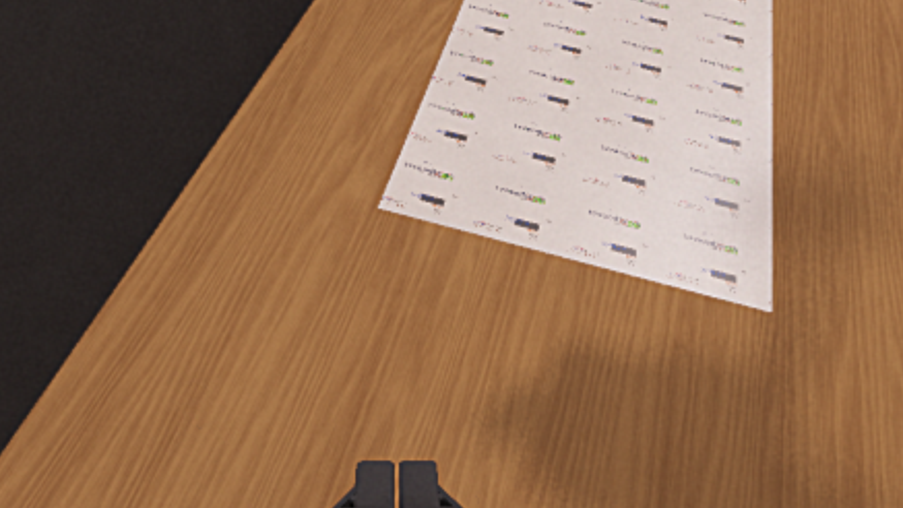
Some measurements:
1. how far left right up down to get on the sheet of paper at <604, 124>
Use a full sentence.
Pointing the fingers straight at the sheet of paper at <604, 124> calls for a shift of 12.8 cm to the right and 1.9 cm up.
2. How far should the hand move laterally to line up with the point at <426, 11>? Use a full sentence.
Relative to the jaws, the side-to-side position of the point at <426, 11> is 2.3 cm to the right.
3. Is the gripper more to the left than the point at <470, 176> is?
yes
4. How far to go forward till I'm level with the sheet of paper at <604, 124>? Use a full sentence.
The forward offset of the sheet of paper at <604, 124> from the gripper's fingertips along the gripper's pointing direction is 29.1 cm.
